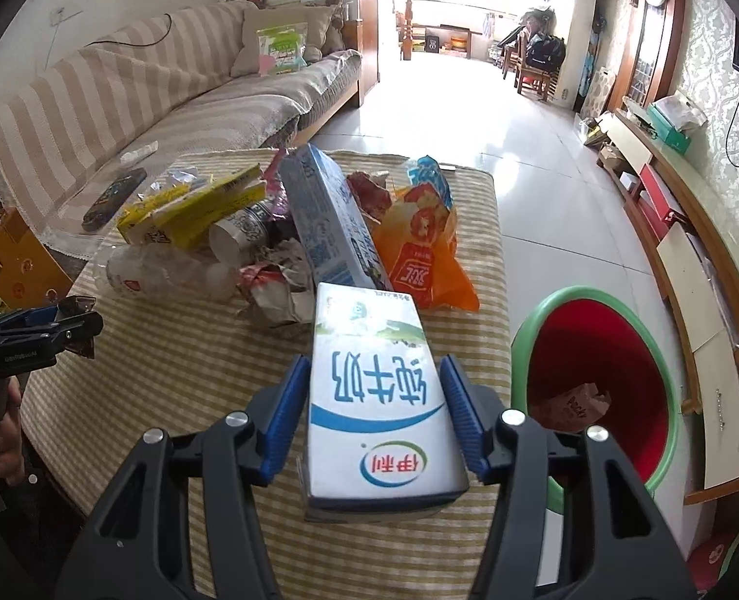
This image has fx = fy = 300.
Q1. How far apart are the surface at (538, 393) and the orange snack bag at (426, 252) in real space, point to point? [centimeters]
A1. About 29.4 cm

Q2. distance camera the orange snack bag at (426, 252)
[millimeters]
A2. About 232 mm

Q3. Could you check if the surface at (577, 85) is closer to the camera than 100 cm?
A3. Nope

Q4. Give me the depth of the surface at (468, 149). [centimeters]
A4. About 128.4 cm

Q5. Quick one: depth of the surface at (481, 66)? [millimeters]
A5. About 2669 mm

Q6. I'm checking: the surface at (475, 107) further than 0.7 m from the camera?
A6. Yep

